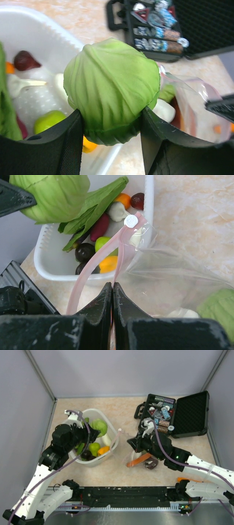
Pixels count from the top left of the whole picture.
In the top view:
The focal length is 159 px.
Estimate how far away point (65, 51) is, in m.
0.339
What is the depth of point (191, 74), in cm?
61.6
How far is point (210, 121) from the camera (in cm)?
24.9
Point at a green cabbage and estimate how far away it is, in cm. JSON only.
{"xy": [111, 87], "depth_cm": 11.8}
